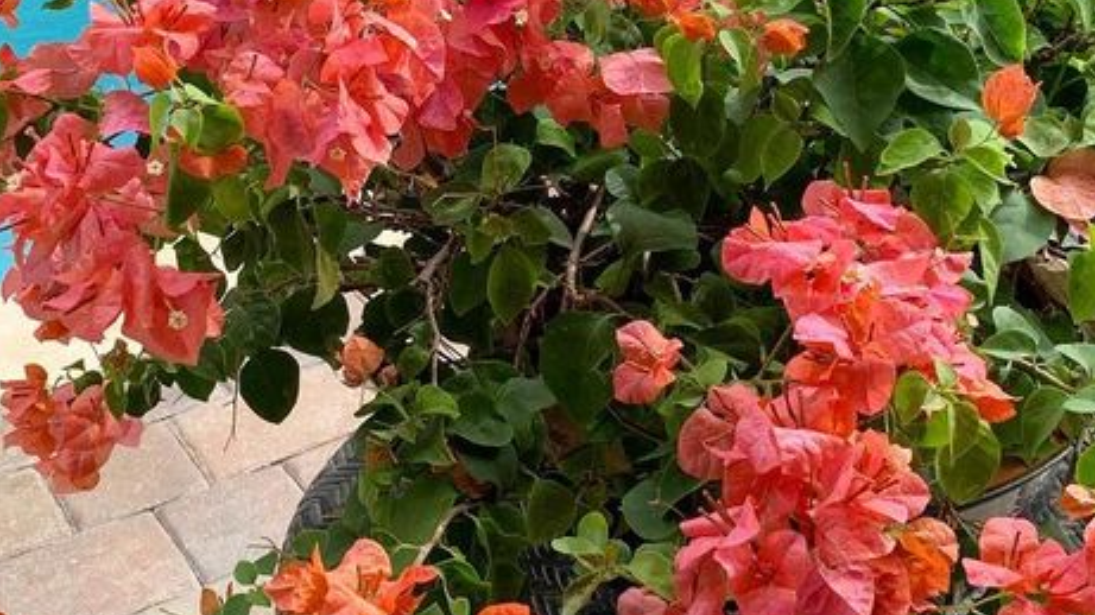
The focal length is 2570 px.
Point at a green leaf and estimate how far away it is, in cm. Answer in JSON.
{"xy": [863, 89], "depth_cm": 127.7}
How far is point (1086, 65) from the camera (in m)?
1.38
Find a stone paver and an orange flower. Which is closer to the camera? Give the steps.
Stone paver: at (84, 580), depth ~ 247.8 cm
Orange flower: at (350, 592), depth ~ 118.0 cm
Depths: 118.0 < 247.8
Closer to the camera: orange flower
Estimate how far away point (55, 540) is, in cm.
254.4
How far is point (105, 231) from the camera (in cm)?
118.9
